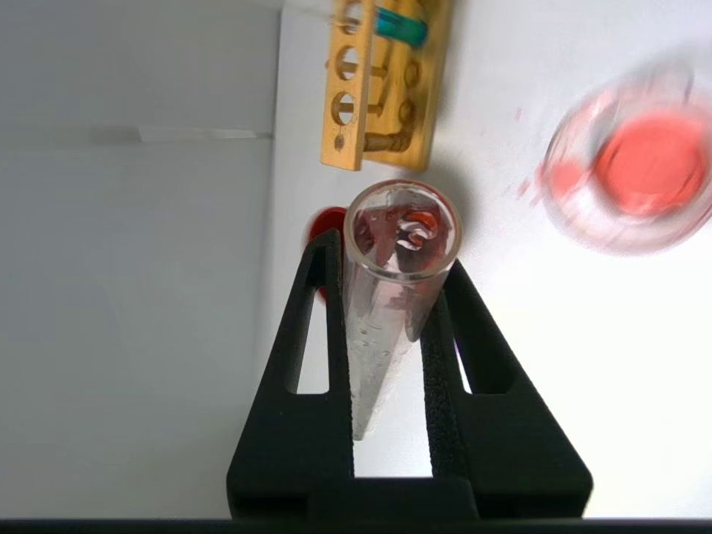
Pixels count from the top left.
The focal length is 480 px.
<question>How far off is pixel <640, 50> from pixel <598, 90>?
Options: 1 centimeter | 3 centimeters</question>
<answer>3 centimeters</answer>
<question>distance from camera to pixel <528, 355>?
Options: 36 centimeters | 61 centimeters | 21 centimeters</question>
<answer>36 centimeters</answer>
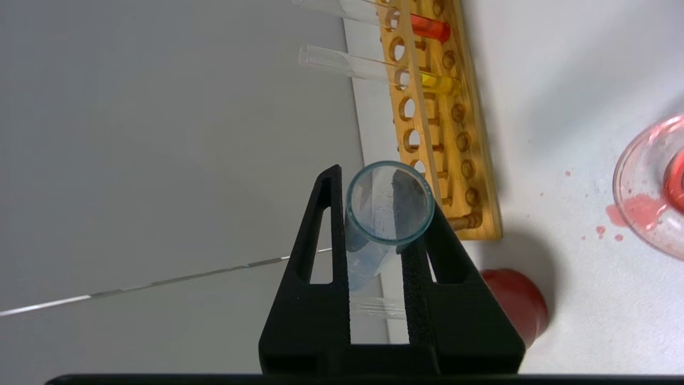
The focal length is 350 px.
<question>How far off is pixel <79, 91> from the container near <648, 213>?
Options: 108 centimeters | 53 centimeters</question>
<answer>53 centimeters</answer>
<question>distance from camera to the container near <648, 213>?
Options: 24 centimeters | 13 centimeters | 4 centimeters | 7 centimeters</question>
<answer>24 centimeters</answer>
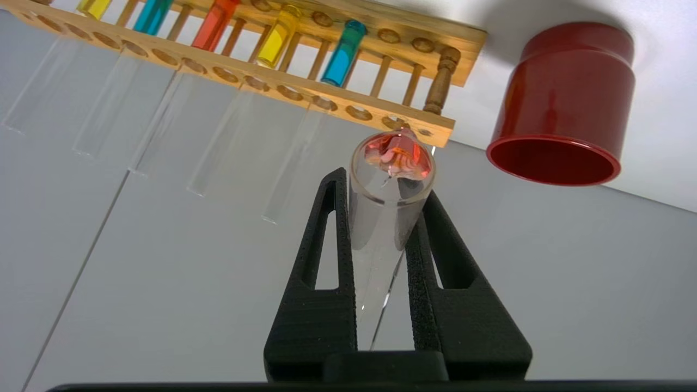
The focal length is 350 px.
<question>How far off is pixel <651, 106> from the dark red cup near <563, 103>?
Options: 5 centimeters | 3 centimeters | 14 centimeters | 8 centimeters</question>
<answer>14 centimeters</answer>
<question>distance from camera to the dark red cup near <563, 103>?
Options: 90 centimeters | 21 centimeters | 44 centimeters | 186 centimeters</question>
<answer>21 centimeters</answer>
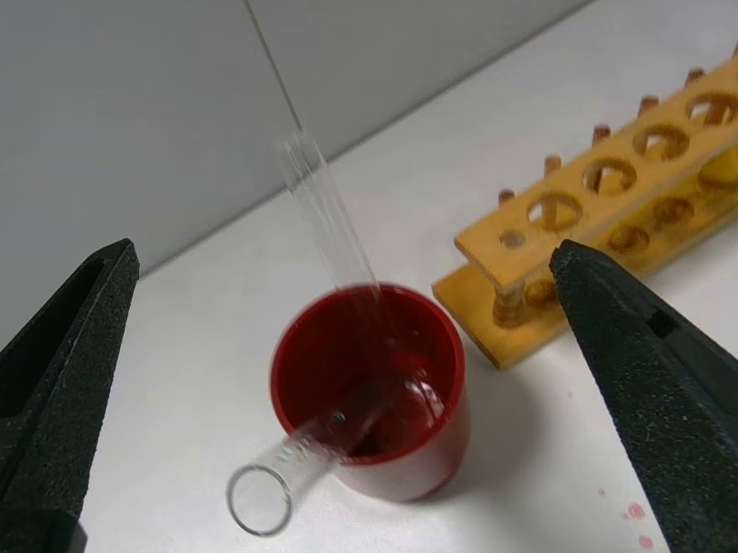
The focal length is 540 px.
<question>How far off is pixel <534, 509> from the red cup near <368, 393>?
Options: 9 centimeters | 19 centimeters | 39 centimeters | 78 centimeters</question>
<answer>9 centimeters</answer>
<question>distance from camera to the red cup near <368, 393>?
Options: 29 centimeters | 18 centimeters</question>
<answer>29 centimeters</answer>
